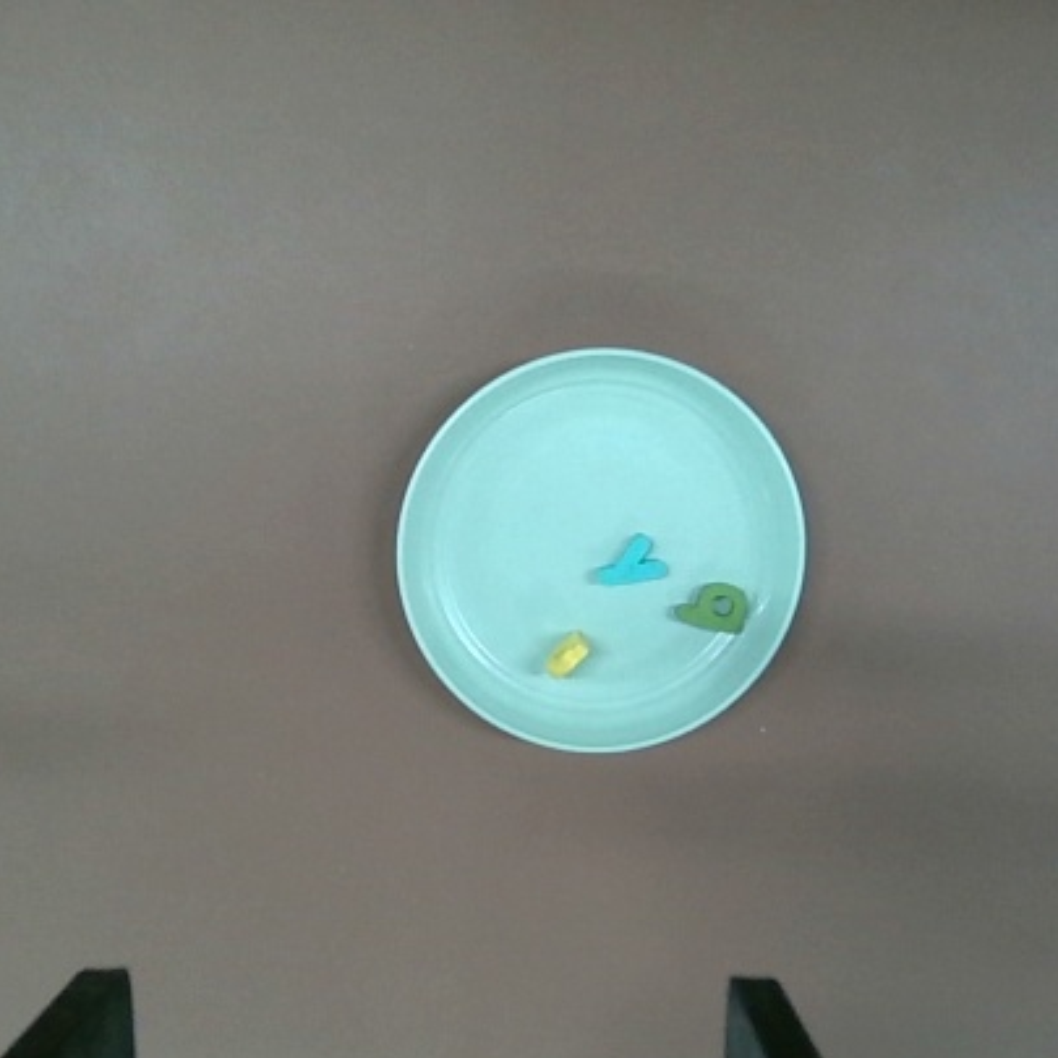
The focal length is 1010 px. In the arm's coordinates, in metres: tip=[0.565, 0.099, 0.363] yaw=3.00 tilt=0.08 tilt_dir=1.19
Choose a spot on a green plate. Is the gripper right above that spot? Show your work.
Green plate: pixel (552, 471)
Where the gripper would land: (490, 609)
Offset right in the picture ≈ 0.032 m
Offset up in the picture ≈ 0.069 m
Picture right, in the arm's axes = (cos(yaw), sin(yaw)) = (cos(3.00), sin(3.00)) = (-0.990, 0.141)
Picture up, in the arm's axes = (-sin(yaw), cos(yaw)) = (-0.141, -0.990)
Move = offset right × picture right + offset up × picture up = 0.032 × (-0.990, 0.141) + 0.069 × (-0.141, -0.990) = (-0.041, -0.064) m
Target = tip + move = (0.565, 0.099) + (-0.041, -0.064) = (0.524, 0.035) m
Length of the move = √((-0.041)² + (-0.064)²) = 0.076 m
Lined up (within 0.02 m)? 0.076 ≥ 0.02, so no
